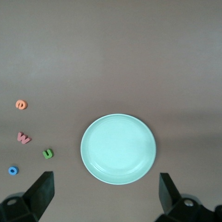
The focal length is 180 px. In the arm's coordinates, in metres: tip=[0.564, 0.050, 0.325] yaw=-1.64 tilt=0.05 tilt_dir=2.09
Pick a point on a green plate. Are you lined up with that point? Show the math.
Green plate: at (118, 149)
Going straight down, the gripper lands at: (119, 117)
Gap right in the picture ≈ -0.005 m
Gap up in the picture ≈ -0.091 m
Picture right, in the arm's axes = (cos(yaw), sin(yaw)) = (cos(-1.64), sin(-1.64)) = (-0.069, -0.998)
Picture up, in the arm's axes = (-sin(yaw), cos(yaw)) = (0.998, -0.069)
Move = gap right × picture right + gap up × picture up = -0.005 × (-0.069, -0.998) + (-0.091) × (0.998, -0.069) = (-0.090, 0.011) m
Target = tip + move = (0.564, 0.050) + (-0.090, 0.011) = (0.474, 0.061) m
Length of the move = √((-0.090)² + 0.011²) = 0.091 m
Lined up (within 0.02 m)? 0.091 ≥ 0.02, so no
